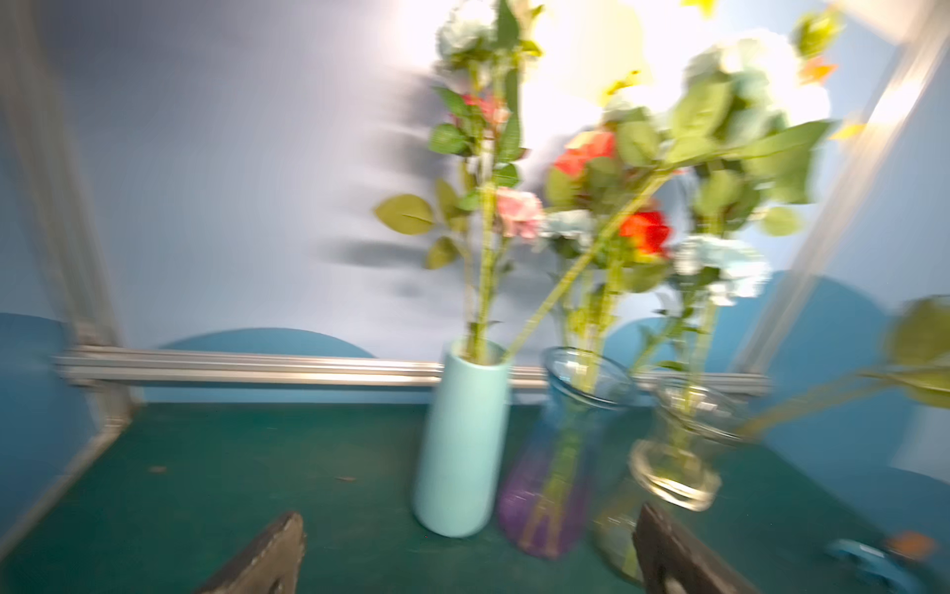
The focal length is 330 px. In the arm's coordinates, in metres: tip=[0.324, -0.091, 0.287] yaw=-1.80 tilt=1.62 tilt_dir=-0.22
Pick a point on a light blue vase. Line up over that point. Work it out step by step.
Light blue vase: pixel (466, 419)
Where the gripper would land: below the picture
Error right in the picture ≈ 0.023 m
Error up in the picture ≈ 0.189 m
Picture right, in the arm's axes = (cos(yaw), sin(yaw)) = (cos(-1.80), sin(-1.80)) = (-0.227, -0.974)
Picture up, in the arm's axes = (-sin(yaw), cos(yaw)) = (0.974, -0.227)
Move = error right × picture right + error up × picture up = 0.023 × (-0.227, -0.974) + 0.189 × (0.974, -0.227) = (0.179, -0.065) m
New position = tip + move = (0.324, -0.091) + (0.179, -0.065) = (0.503, -0.156) m
Length of the move = √(0.179² + (-0.065)²) = 0.190 m
Already lined up (within 0.02 m)? 0.190 ≥ 0.02, so no
